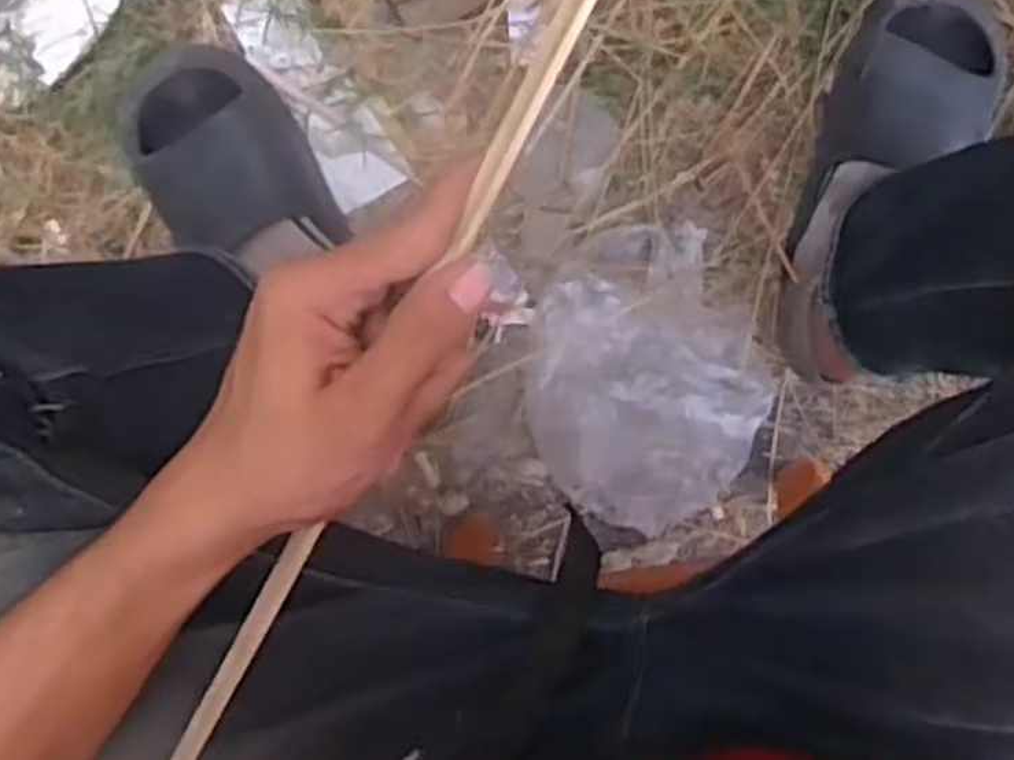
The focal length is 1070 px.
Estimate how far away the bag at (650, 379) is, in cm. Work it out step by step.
Edges: (650, 225), (650, 538)
Physical size ≈ 24.4 cm
Size in pixels = 538 − 225 = 313 px
Depth = focal length × physical size ÷ size in pixels = 1070 × 24.4 ÷ 313 = 83.4 cm
